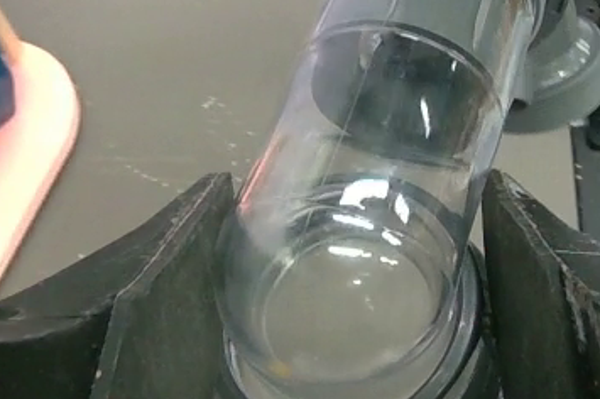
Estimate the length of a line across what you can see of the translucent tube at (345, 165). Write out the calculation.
Physical size ≈ 4.4 cm
Opposite edges: (268, 146), (479, 200)
Apparent size = √((479 - 268)² + (200 - 146)²) = 218 px
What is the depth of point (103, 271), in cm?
9.2
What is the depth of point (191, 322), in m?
0.106
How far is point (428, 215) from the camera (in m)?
0.121
